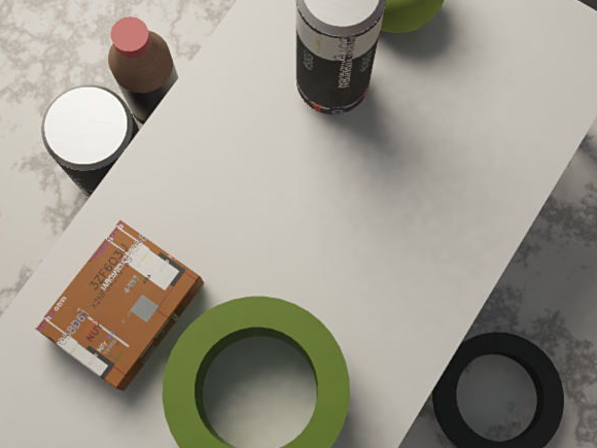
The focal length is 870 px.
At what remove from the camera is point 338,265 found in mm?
603

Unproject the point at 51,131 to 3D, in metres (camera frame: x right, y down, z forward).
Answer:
(-0.199, -0.075, 0.711)

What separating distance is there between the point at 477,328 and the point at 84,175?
36.8cm

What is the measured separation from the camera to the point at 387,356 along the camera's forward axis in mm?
588

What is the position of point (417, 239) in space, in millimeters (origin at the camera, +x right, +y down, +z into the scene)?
(83, 11, 608)

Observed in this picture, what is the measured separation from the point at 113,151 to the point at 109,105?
0.132ft

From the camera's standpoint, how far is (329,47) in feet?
1.71

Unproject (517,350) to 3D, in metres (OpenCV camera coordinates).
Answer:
(0.191, 0.110, 0.754)

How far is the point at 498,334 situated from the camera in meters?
0.76

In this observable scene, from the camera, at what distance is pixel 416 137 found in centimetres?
62.6

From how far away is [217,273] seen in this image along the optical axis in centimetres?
60.2

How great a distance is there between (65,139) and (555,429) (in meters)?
0.48

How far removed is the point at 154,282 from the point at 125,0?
1.294 ft

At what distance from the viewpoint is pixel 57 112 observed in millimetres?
715

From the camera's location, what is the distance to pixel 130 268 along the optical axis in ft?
1.89

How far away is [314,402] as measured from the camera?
581mm

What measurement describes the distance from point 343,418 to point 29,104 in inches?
18.69

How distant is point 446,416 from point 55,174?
0.42m
